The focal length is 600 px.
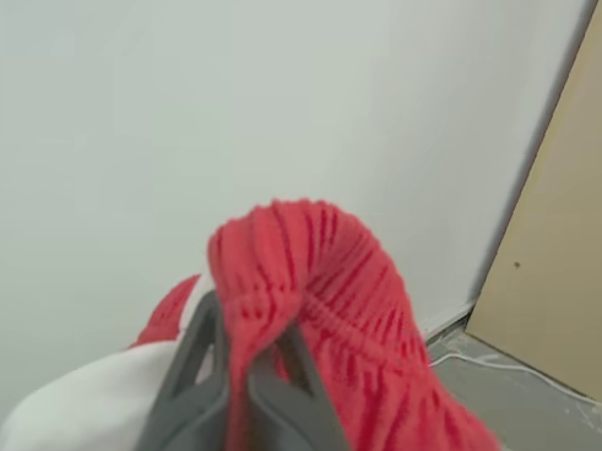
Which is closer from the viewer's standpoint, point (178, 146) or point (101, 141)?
point (101, 141)

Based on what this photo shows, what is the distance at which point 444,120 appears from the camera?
0.988 metres

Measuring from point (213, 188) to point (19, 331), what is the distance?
235 mm

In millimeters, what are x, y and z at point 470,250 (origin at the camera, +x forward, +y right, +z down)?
(1331, 357, 55)

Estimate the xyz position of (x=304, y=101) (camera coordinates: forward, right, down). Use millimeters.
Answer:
(676, 2, -138)

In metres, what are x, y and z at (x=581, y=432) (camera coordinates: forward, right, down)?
(1.250, 0.559, 0.416)

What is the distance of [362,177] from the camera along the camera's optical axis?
2.765 feet

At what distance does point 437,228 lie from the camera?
3.718ft

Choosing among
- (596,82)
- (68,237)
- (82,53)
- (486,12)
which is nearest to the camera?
(82,53)

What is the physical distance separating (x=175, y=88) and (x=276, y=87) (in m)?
0.139

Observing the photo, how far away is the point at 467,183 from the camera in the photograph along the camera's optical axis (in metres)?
1.181

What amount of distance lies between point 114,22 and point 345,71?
1.093ft

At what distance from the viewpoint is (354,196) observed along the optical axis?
84.6cm

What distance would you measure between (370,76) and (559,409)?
2.967ft

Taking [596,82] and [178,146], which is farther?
[596,82]

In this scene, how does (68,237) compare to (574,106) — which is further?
(574,106)

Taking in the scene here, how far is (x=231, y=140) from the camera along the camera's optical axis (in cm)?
60.4

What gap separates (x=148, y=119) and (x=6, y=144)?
0.427 ft

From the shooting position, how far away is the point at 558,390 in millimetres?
1371

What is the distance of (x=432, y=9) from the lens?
0.832 m

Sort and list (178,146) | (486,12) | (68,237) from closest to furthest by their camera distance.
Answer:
(68,237), (178,146), (486,12)

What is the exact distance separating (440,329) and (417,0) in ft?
2.672

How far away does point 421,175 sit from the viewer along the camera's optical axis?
998 mm
